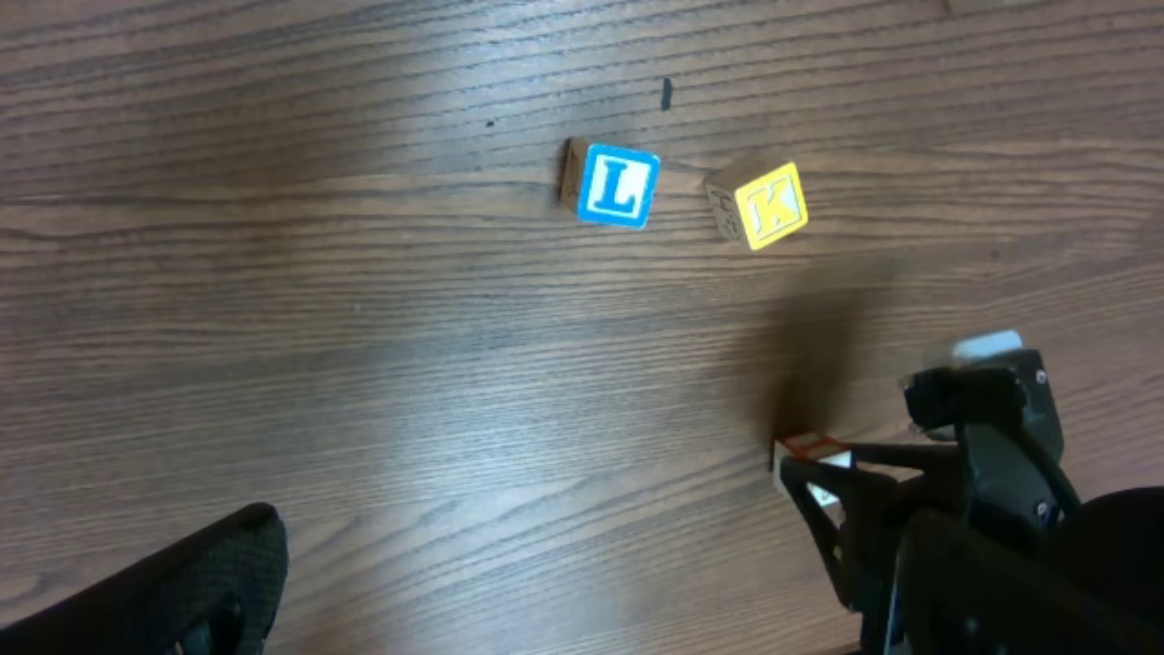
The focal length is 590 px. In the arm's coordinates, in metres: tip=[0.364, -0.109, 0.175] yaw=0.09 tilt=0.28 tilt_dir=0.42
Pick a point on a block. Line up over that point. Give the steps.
Block: pixel (612, 173)
Going straight down, the gripper lands at: (474, 259)
Error right in the picture ≈ 0.053 m
Error up in the picture ≈ 0.039 m
Picture right, in the arm's axes = (cos(yaw), sin(yaw)) = (cos(0.09), sin(0.09)) = (0.996, 0.090)
Picture up, in the arm's axes = (-sin(yaw), cos(yaw)) = (-0.090, 0.996)
Move = error right × picture right + error up × picture up = 0.053 × (0.996, 0.090) + 0.039 × (-0.090, 0.996) = (0.049, 0.044) m
Goal = tip + move = (0.364, -0.109) + (0.049, 0.044) = (0.413, -0.065) m
Distance to move = √(0.049² + 0.044²) = 0.066 m
Lined up to begin with (within 0.02 m)? 0.066 ≥ 0.02, so no
